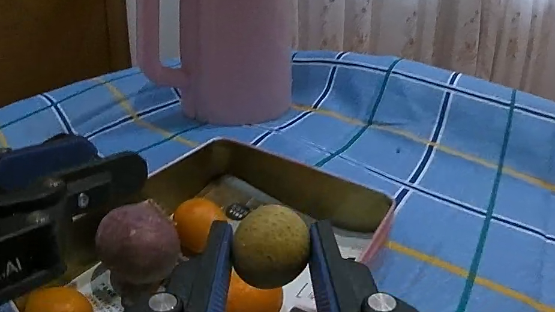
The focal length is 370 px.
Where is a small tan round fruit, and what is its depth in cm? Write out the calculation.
Location: (270, 242)
Edge pixels: (271, 204), (271, 288)
Apparent size = 288 - 204 = 84 px
Real size ≈ 2.7 cm
Depth = focal length · real size / apparent size = 370 · 2.7 / 84 = 11.9 cm
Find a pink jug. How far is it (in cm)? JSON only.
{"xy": [234, 77], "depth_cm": 40.3}
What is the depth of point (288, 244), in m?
0.109
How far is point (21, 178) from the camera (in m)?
0.144
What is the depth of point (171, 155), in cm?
35.1
